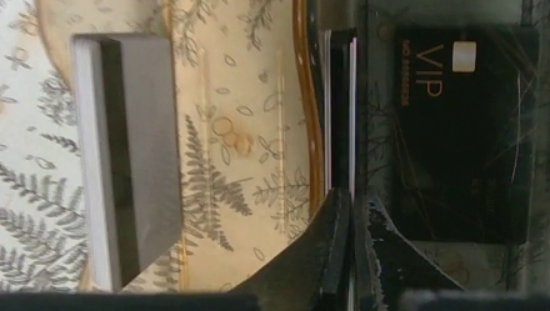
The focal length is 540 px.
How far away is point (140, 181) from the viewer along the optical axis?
0.208m

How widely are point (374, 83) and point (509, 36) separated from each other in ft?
0.174

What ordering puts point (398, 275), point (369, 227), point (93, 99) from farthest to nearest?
point (93, 99), point (369, 227), point (398, 275)

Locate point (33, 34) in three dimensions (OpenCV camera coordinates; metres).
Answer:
(-0.101, -0.052, 0.243)

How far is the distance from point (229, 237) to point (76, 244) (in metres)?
0.073

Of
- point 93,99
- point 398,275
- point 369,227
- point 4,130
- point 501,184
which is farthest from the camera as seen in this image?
point 4,130

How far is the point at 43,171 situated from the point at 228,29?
10.8 centimetres

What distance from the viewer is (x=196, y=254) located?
0.812 ft

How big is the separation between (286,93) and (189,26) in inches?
1.87

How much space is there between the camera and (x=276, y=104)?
22.1cm

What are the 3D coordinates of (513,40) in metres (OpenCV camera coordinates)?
(0.088, -0.042, 0.188)

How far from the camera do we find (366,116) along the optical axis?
0.683ft

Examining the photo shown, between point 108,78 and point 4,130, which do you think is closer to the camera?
point 108,78

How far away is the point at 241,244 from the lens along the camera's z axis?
24.1 centimetres

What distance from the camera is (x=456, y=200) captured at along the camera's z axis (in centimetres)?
20.7

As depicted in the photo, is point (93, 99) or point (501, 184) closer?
point (93, 99)

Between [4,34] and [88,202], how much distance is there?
10.4cm

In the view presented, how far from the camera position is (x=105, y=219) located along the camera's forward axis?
7.41 inches

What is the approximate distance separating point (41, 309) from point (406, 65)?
180mm

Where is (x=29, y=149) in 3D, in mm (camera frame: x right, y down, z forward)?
(-107, -3, 257)

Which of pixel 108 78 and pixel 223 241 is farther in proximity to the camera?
pixel 223 241

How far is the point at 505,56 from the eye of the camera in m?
0.189

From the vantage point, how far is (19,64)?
0.813 feet
